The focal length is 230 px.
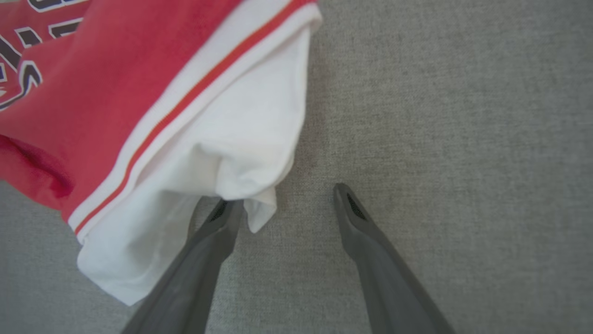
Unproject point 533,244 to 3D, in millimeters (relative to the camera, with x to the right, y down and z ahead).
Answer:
(85, 28, 76)

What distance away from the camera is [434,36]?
98mm

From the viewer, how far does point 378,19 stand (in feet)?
0.350

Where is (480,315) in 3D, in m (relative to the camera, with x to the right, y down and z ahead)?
(0.064, 0.052, 0.075)

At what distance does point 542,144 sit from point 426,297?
75 millimetres

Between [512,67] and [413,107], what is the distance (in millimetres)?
42

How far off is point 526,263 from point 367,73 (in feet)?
0.308

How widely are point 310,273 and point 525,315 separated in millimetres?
76

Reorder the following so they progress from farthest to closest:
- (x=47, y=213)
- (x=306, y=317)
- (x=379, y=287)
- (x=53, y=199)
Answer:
(x=47, y=213), (x=53, y=199), (x=306, y=317), (x=379, y=287)

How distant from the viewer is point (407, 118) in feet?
0.309

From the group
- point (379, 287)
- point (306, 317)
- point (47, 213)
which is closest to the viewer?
point (379, 287)

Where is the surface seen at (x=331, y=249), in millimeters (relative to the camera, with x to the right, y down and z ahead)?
(15, 34, 93)

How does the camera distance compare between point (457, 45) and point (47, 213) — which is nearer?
point (457, 45)

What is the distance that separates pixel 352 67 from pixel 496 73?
0.058 meters

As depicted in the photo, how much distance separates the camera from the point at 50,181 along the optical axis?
0.118 m

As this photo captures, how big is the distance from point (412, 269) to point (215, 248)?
0.234 ft

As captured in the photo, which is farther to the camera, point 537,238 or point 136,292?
point 136,292

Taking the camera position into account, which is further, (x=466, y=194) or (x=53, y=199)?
(x=53, y=199)

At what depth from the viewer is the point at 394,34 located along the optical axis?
10.3cm

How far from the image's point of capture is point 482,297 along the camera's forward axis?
0.252ft

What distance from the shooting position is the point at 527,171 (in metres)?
0.081

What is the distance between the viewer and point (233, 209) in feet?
0.289

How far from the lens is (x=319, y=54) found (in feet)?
0.360
